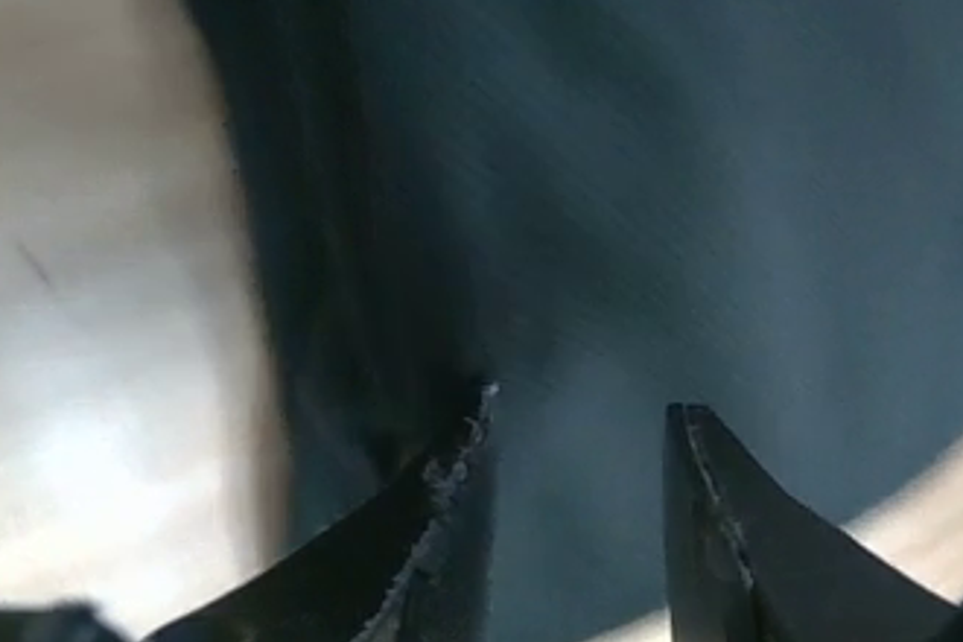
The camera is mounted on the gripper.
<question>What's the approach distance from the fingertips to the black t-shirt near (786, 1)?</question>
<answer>52 mm forward.</answer>
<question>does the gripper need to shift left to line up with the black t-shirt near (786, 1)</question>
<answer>Nope</answer>
